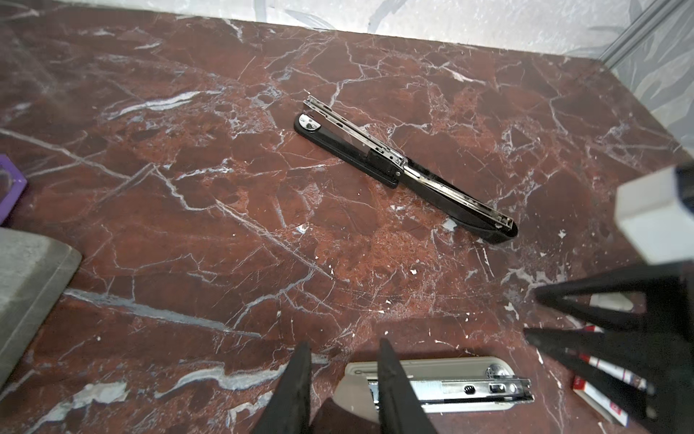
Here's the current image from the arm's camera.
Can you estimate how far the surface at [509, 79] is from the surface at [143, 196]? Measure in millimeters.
Estimated: 604 millimeters.
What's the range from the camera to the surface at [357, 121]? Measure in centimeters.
Looks like 34.2 centimeters.
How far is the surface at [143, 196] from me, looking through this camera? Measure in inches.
Looks like 9.5 inches.
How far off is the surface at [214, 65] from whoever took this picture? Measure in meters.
It's roughly 0.341 meters from the lens.
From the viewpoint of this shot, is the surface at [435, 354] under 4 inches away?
No
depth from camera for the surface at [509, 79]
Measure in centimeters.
Its depth is about 46.5 centimeters.
